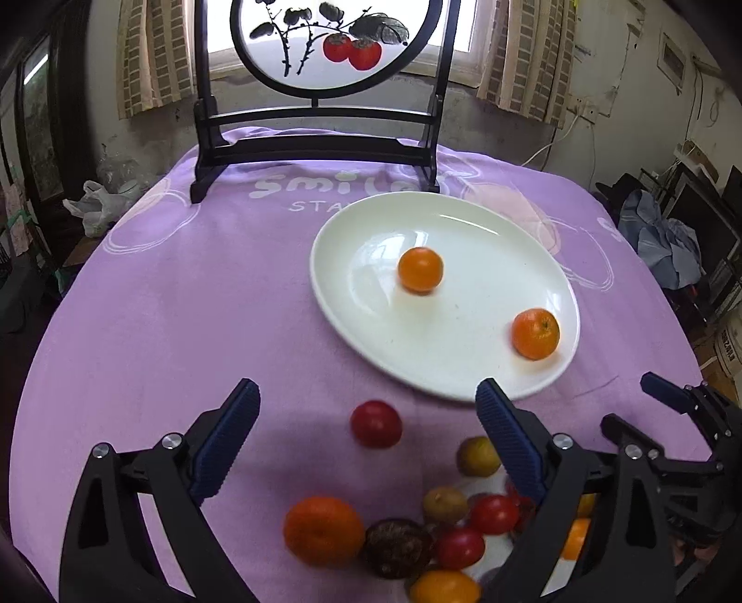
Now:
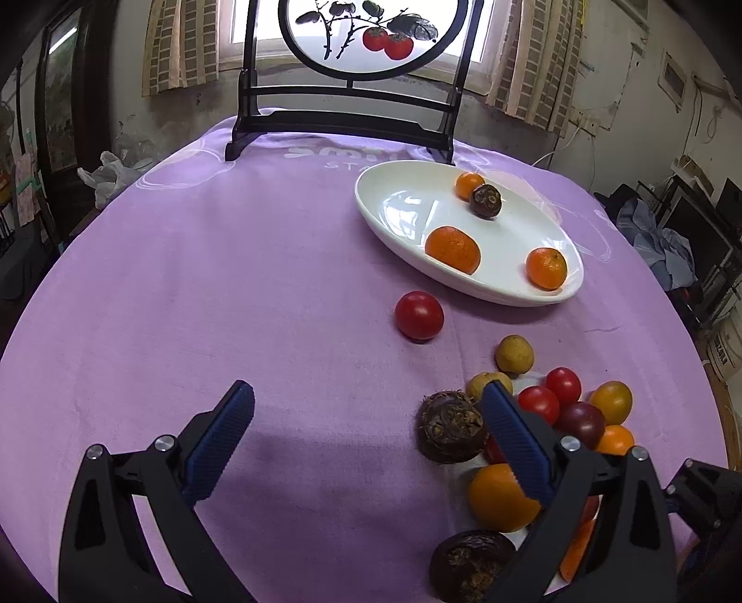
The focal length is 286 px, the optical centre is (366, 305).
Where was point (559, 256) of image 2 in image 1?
[551, 322]
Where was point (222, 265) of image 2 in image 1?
[182, 361]
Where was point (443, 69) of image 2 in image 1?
[429, 62]
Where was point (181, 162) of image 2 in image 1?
[146, 212]
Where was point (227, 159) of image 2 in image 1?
[193, 201]
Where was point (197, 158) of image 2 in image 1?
[162, 205]
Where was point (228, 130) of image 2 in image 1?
[193, 165]
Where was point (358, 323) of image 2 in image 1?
[313, 430]
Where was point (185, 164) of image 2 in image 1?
[149, 215]
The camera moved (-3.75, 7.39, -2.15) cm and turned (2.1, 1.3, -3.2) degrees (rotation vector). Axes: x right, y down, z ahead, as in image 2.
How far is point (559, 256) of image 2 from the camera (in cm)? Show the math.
Match in image 1: (551, 322)
Lens distortion: too large to triangulate
Estimated depth ≈ 21.9 cm
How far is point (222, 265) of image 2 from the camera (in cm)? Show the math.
Match in image 1: (182, 361)
Lens distortion: too large to triangulate
Estimated depth ≈ 20.4 cm
